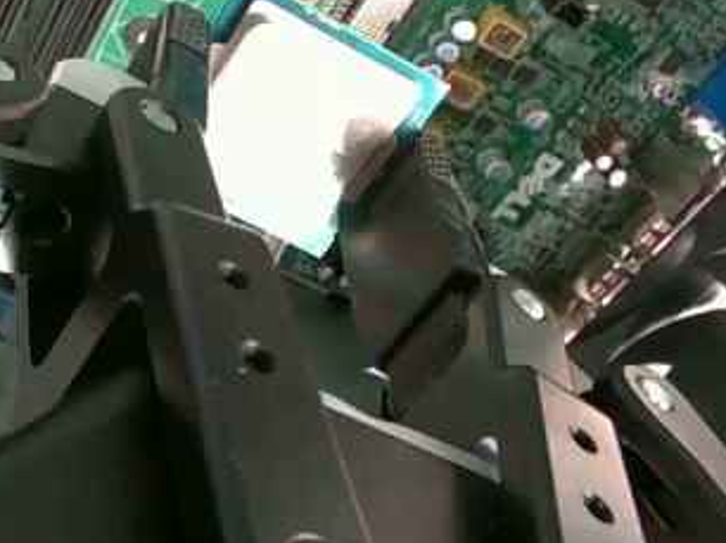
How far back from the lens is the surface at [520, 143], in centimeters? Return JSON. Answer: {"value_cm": 28.1}
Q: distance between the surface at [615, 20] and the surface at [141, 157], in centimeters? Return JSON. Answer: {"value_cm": 19.3}
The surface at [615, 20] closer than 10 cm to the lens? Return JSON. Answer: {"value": false}
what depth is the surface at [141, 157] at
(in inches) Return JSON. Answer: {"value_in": 3.9}
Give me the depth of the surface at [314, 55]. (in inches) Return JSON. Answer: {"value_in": 5.6}
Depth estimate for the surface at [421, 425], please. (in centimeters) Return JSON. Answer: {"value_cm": 11.7}
